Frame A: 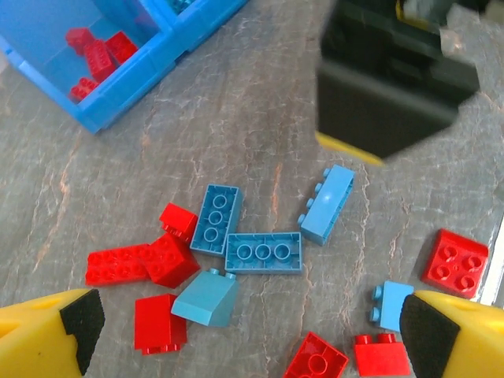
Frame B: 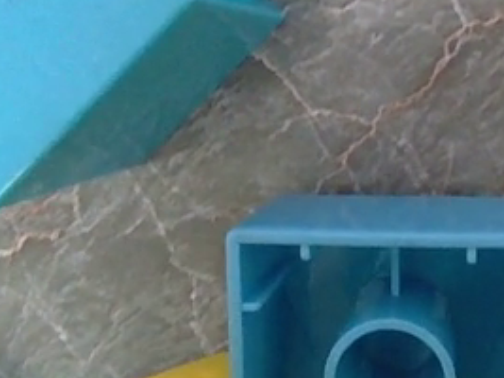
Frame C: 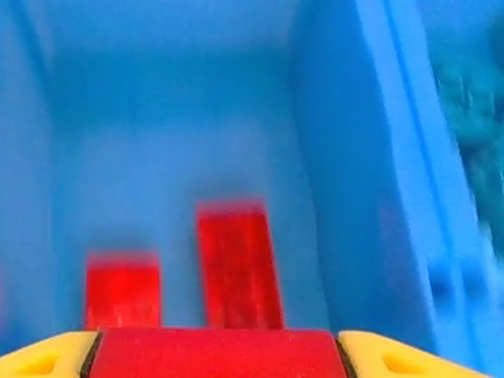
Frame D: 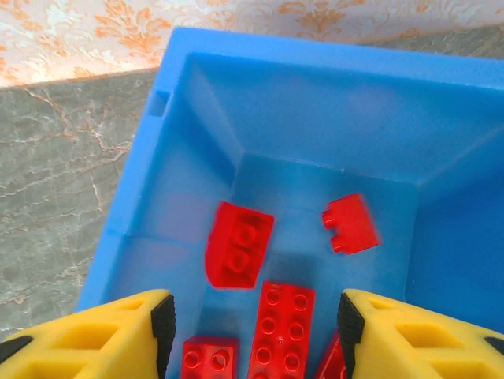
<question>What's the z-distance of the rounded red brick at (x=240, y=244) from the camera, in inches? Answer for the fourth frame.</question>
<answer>7.3 in.</answer>
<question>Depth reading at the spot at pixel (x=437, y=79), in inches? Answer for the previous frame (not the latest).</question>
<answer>13.0 in.</answer>
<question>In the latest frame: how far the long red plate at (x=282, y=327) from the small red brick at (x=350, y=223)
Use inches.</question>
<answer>2.8 in.</answer>
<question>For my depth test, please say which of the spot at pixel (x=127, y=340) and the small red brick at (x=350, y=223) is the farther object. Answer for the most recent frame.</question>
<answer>The small red brick at (x=350, y=223).</answer>
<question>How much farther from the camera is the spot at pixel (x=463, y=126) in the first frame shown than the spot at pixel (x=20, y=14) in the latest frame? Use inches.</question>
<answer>2.6 in.</answer>
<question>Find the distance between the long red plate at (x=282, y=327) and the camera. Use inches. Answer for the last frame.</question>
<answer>6.9 in.</answer>
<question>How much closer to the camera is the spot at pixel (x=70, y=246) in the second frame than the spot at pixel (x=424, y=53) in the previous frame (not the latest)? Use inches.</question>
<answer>4.7 in.</answer>
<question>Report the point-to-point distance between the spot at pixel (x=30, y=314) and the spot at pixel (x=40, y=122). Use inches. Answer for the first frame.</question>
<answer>17.7 in.</answer>
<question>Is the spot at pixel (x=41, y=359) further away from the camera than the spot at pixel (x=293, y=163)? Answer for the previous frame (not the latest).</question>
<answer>No.</answer>
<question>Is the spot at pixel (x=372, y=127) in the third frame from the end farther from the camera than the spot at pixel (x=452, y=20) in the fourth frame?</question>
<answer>No.</answer>
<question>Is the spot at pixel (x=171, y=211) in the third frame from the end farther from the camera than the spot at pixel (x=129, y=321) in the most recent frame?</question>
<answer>Yes.</answer>
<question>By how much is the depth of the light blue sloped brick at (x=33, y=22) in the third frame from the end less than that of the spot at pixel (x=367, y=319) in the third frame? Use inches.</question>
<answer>7.2 in.</answer>
